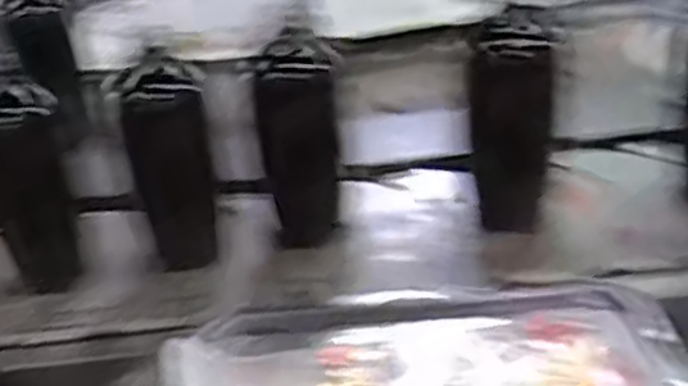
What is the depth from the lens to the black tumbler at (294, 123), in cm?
71.0
